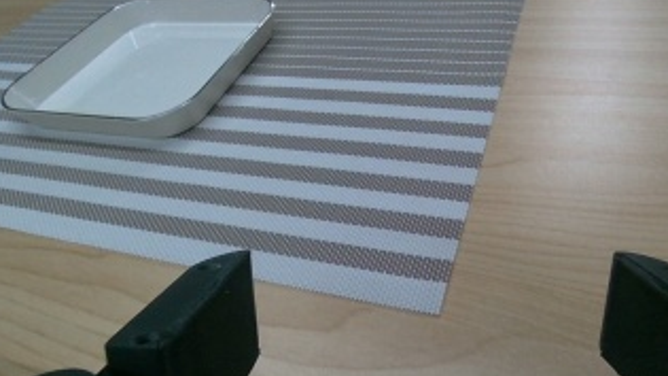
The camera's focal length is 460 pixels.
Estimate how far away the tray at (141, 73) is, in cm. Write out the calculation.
True size ≈ 15.4 cm
Opposite edges: (29, 71), (246, 65)
Size in the image = √((246 − 29)² + (71 − 65)²) = 217 px
Depth = focal length × true size ÷ size in the image = 460 × 15.4 ÷ 217 = 32.6 cm
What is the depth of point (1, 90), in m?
0.346
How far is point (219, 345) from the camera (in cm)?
8.0
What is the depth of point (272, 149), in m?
0.254
